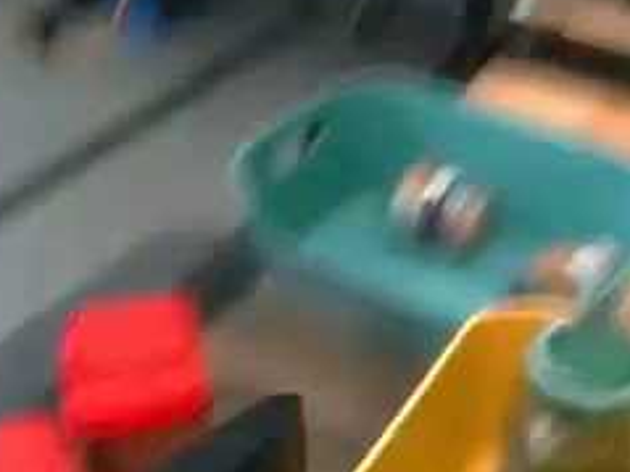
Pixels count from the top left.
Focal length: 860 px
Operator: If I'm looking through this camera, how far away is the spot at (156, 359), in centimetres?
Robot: 31.8
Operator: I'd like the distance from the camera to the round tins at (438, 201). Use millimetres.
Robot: 492
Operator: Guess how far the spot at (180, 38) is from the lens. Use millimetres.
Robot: 2831
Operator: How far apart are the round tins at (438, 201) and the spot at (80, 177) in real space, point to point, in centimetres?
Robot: 178.2
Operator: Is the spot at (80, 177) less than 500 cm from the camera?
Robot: yes
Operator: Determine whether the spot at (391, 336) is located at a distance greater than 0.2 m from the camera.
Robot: yes
